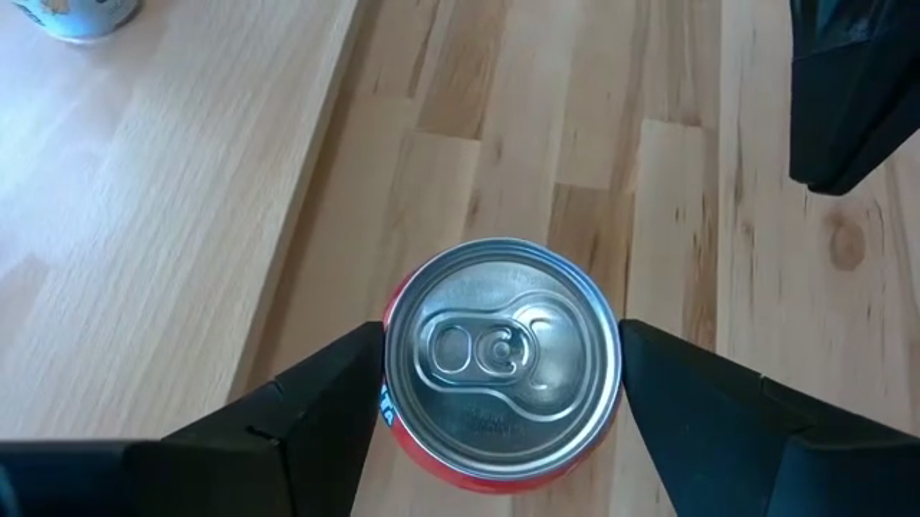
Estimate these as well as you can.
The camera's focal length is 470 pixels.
How far would the fingers have to move in a straight line to touch the orange soda can seen at (x=502, y=361)? [cm]
0.5 centimeters

